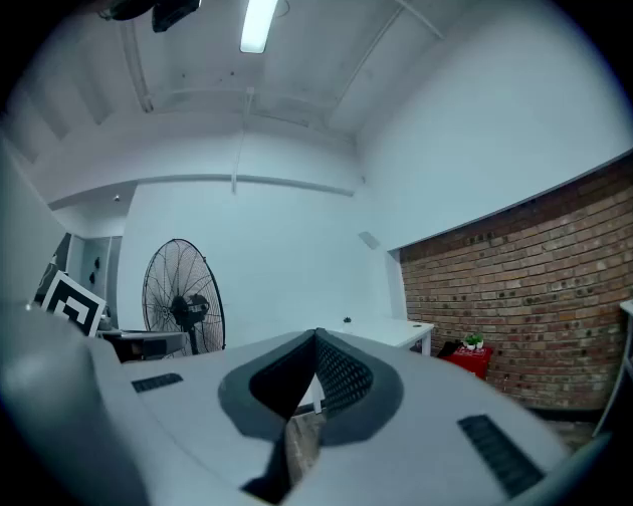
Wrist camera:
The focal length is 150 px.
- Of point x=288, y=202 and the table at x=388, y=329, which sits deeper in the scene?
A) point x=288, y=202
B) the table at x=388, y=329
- A) point x=288, y=202
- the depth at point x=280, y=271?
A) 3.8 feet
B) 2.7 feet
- A) 3.8 feet
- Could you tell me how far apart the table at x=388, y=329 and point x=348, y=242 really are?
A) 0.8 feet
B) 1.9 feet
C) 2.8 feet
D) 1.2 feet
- C) 2.8 feet
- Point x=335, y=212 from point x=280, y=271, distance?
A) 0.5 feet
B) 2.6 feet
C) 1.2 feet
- B) 2.6 feet
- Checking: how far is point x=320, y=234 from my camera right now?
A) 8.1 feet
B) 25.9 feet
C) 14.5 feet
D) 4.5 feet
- D) 4.5 feet
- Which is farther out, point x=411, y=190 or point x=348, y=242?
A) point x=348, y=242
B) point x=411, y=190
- A) point x=348, y=242
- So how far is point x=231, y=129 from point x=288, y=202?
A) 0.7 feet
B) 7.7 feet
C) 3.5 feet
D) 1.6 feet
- C) 3.5 feet
